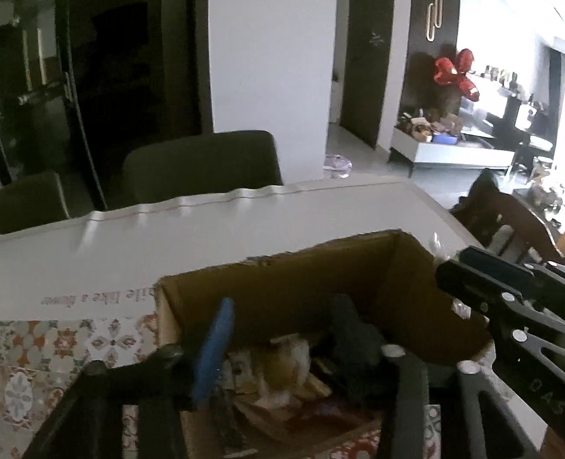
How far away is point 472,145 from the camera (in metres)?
2.196

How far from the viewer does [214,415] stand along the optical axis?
212 mm

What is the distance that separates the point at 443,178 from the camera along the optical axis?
7.398 feet

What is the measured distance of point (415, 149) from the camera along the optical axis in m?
2.018

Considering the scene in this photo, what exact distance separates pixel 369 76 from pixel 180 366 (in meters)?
3.164

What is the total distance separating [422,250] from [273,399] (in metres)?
0.197

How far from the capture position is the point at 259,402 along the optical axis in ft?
0.697

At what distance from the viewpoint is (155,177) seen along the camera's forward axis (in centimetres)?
53.3

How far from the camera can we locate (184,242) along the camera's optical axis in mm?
444

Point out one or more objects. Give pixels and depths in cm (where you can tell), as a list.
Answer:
- patterned cloth (25, 355)
- white counter (198, 242): 44.3 cm
- open cardboard box (410, 268): 24.2 cm

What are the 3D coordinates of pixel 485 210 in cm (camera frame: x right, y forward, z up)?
(56.2, 58.0, 5.6)

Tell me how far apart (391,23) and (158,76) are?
7.385 feet

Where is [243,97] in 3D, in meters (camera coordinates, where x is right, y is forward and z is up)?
(-0.182, 1.130, 0.618)

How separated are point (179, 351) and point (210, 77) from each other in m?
1.226

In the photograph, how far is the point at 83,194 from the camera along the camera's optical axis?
1.260m

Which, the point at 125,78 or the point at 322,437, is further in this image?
the point at 125,78

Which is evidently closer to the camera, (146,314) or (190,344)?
(190,344)
